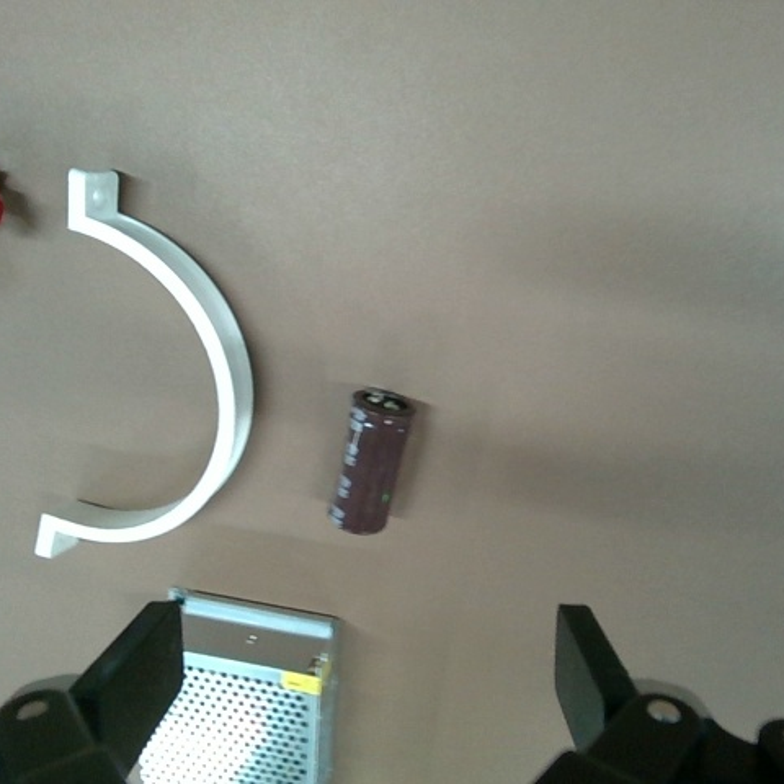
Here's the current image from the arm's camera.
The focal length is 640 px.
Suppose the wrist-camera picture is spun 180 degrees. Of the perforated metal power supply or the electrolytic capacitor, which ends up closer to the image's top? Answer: the perforated metal power supply
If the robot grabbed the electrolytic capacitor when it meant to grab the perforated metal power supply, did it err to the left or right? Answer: right
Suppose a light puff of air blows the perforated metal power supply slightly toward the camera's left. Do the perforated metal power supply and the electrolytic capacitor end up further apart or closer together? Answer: further apart
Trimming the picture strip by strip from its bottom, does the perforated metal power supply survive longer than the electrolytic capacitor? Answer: no
